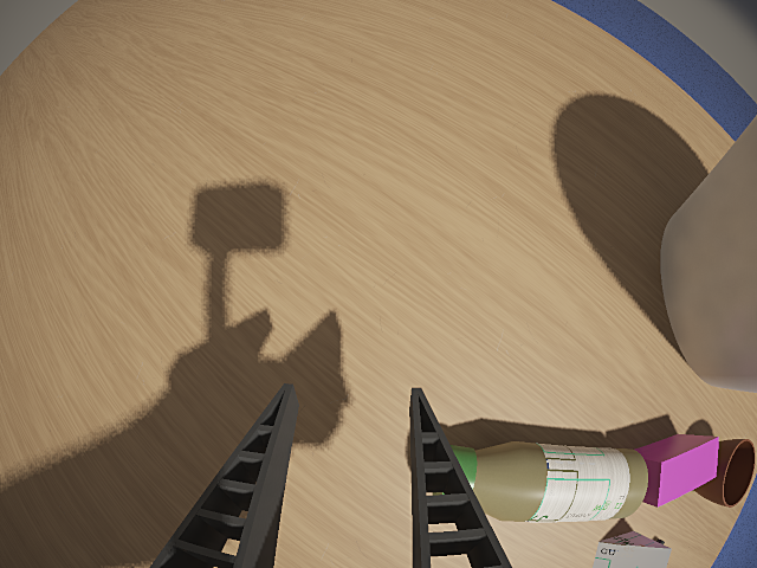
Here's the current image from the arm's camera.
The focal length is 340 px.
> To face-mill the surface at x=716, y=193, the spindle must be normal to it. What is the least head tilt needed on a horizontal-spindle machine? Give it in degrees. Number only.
8
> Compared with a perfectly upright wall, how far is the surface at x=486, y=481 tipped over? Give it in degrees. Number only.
68
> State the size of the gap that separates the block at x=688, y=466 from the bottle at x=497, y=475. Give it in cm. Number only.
1.0
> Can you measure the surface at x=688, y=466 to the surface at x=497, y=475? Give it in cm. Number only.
13.1
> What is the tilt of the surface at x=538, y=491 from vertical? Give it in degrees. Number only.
87
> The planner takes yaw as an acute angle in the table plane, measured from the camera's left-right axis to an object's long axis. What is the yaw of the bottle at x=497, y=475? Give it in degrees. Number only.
13
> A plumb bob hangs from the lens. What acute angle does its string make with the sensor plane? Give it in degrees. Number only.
74
